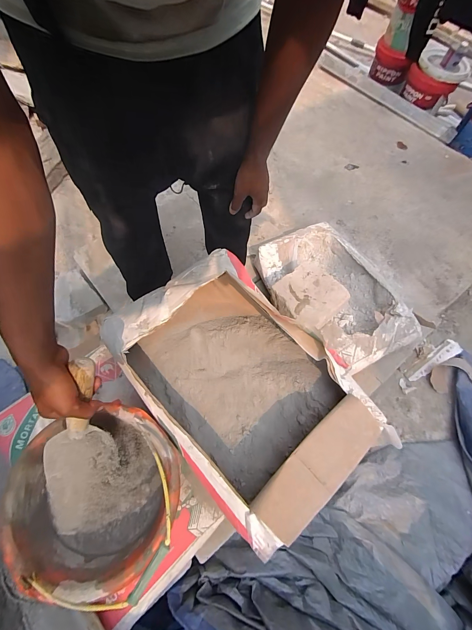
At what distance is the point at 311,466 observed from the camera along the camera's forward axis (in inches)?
18.88

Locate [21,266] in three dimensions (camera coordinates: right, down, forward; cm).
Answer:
(-23.4, -5.3, 29.6)

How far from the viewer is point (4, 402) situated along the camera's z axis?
0.900 metres

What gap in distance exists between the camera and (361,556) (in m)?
0.821

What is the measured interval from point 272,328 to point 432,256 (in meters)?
1.082

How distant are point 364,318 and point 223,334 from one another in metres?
0.609

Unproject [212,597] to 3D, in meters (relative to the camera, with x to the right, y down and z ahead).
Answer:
(-0.062, 0.755, 0.725)

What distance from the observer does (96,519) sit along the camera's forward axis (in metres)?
0.497

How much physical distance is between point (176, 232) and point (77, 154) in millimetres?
765

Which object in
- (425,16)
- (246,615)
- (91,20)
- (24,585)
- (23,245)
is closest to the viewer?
(23,245)

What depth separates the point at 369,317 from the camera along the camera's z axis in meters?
0.999

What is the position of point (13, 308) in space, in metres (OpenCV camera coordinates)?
(-0.253, -0.007, 0.308)

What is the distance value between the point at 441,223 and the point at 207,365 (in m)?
1.473

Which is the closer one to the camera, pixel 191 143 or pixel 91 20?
pixel 91 20

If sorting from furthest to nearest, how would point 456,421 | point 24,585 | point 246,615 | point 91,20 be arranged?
point 456,421 > point 246,615 > point 24,585 > point 91,20

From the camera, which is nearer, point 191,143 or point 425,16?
point 191,143

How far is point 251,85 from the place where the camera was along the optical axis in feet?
1.464

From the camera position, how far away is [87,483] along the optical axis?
450 mm

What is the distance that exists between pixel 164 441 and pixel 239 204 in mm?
504

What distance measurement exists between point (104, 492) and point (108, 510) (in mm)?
69

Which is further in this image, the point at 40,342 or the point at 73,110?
the point at 73,110

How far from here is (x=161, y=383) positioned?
643mm

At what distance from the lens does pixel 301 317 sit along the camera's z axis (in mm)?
849
